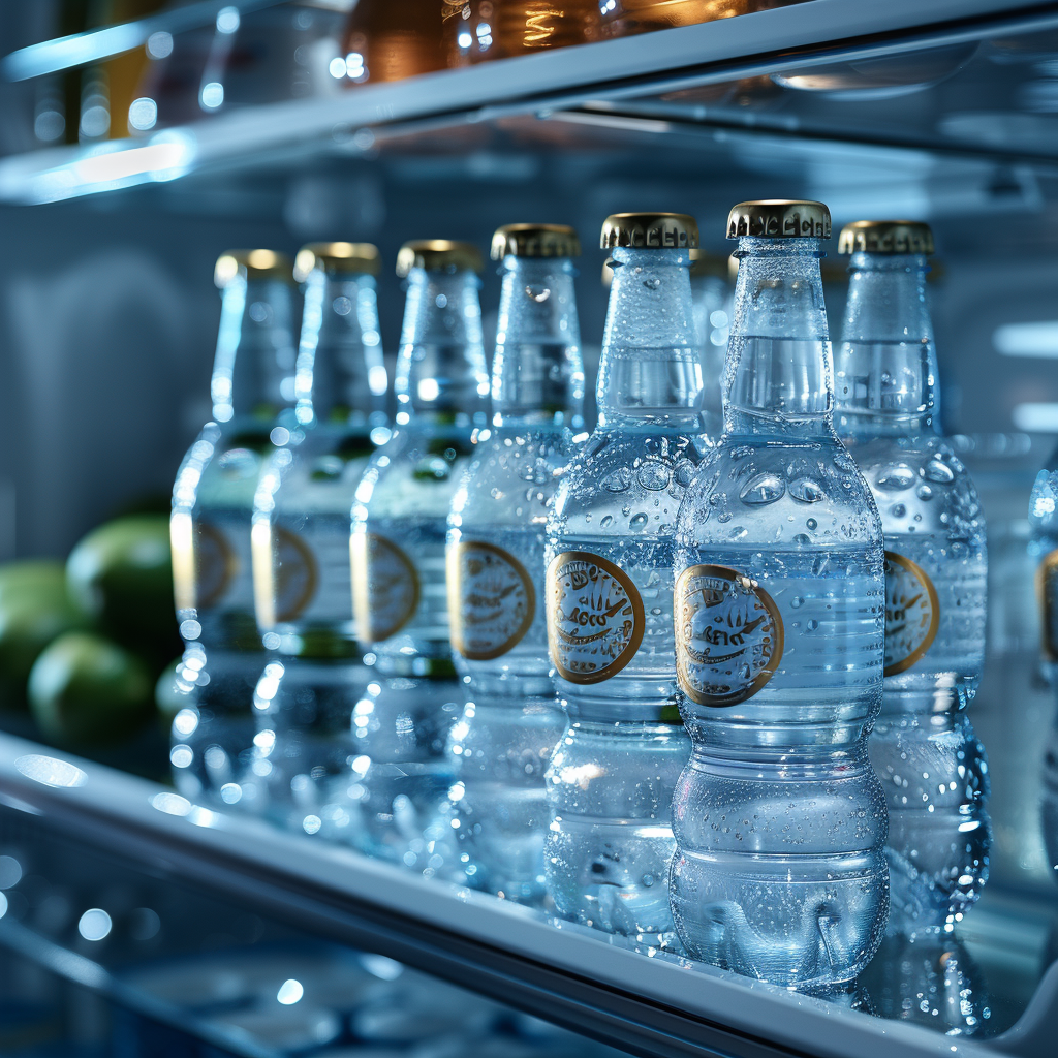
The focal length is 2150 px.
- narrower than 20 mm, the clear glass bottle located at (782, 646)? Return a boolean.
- false
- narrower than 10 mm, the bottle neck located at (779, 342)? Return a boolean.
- false
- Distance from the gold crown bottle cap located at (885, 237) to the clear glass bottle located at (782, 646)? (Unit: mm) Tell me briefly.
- Looks like 139 mm.
